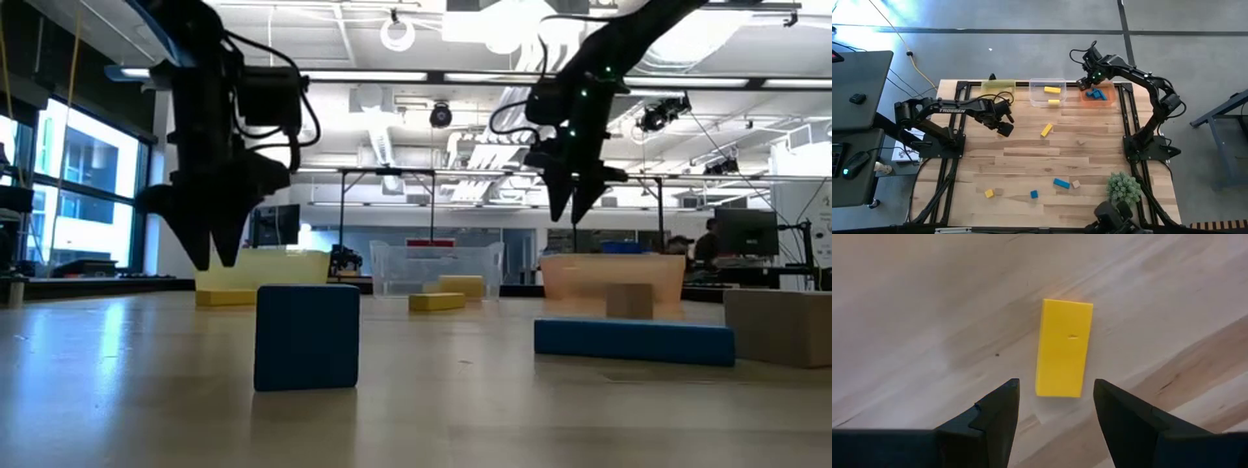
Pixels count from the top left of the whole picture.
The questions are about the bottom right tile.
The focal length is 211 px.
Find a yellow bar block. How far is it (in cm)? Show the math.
Location: (1064, 355)
Edges: (1058, 396), (1068, 301)
Size in the image = sqrt((1068 - 1058)^2 + (396 - 301)^2) = 96 px
Physical size: about 6.0 cm
Depth = focal length * physical size / size in the image = 211 * 6.0 / 96 = 13.2 cm
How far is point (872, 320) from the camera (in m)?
0.124
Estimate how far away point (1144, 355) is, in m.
0.149
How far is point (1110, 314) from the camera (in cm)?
13.9
